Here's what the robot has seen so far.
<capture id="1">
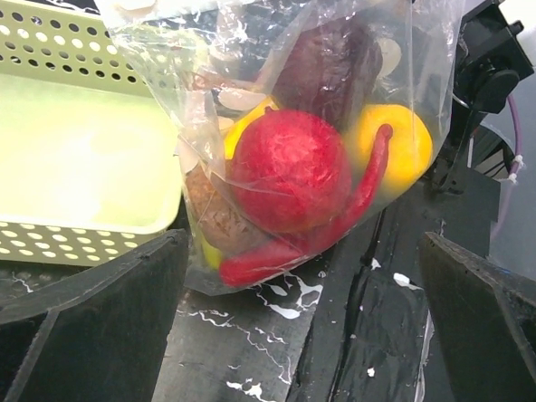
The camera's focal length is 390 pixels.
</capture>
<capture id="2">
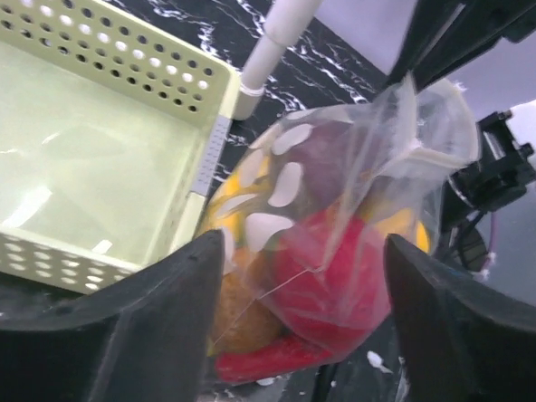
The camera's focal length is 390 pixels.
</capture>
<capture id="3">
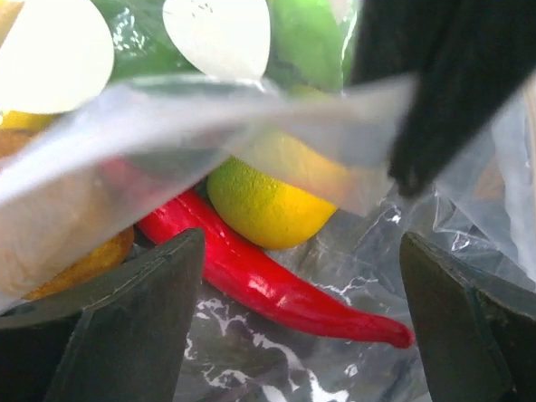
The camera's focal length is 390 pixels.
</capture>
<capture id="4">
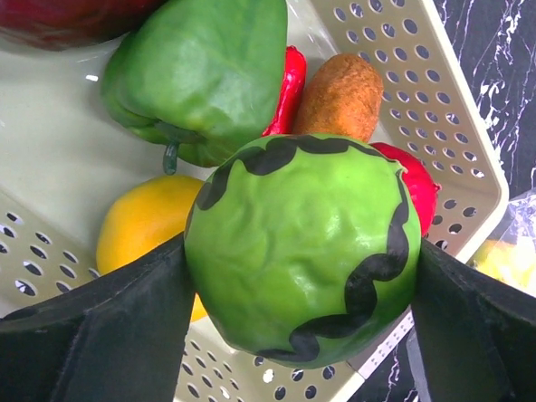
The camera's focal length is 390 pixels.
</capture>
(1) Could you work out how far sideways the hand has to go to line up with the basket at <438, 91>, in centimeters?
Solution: Right by 7.4 centimeters
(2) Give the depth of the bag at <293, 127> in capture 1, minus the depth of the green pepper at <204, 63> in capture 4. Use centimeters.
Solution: 6.3 centimeters
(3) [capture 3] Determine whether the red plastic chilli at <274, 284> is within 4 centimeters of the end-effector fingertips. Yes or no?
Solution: Yes
